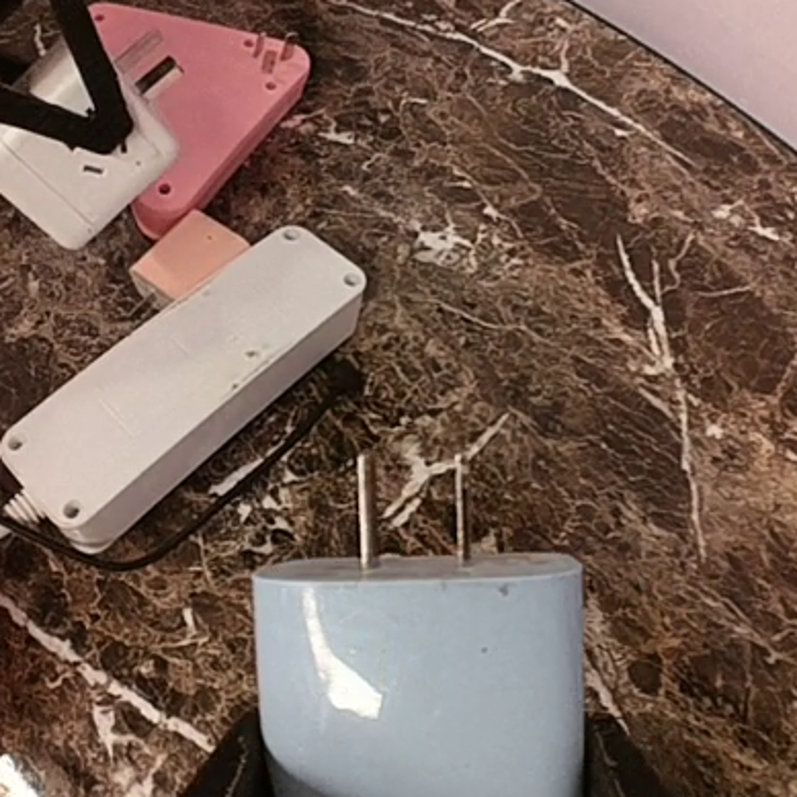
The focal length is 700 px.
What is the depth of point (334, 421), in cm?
29.4
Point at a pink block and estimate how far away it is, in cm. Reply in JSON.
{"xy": [234, 85], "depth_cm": 33.8}
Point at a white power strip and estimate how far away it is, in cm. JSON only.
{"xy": [175, 390], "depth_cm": 24.6}
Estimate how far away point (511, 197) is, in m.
0.359
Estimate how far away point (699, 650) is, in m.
0.263
